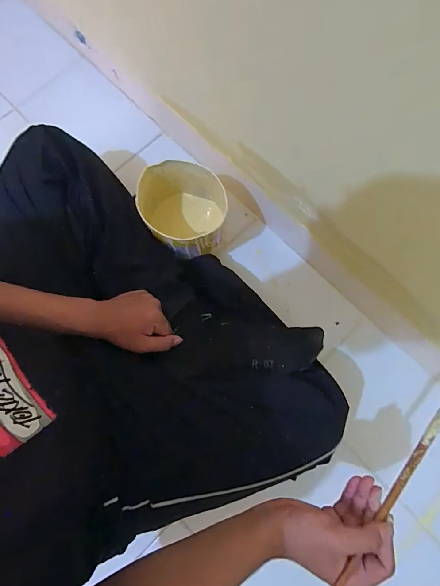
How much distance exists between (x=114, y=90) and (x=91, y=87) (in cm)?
8.1

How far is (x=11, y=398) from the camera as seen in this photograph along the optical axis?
0.998 feet

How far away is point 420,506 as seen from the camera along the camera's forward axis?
21.13 inches

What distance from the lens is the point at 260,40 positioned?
1.430ft

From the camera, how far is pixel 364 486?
35.3cm

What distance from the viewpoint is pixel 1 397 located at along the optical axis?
296 mm

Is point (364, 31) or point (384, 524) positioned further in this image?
point (364, 31)

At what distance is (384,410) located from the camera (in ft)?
1.932

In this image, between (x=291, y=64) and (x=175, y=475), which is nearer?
(x=175, y=475)

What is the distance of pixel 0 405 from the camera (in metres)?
0.291

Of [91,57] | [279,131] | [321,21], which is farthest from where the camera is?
[91,57]

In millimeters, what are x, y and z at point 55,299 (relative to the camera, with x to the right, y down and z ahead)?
(-232, 10, 443)

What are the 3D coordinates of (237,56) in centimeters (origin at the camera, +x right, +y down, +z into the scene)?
(2.6, -34.5, 45.9)

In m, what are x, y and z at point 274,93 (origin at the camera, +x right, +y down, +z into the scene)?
(0.093, -0.341, 0.538)

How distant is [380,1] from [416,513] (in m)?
0.786

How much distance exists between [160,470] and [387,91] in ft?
2.403

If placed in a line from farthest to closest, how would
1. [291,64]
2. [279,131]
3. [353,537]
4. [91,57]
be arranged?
1. [91,57]
2. [279,131]
3. [291,64]
4. [353,537]

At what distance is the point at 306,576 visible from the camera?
561 mm

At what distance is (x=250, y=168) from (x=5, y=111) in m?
0.636

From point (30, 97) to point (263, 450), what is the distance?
3.496 ft

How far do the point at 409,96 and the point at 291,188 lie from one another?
31.0 cm

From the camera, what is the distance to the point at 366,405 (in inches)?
23.48

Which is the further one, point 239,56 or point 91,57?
point 91,57
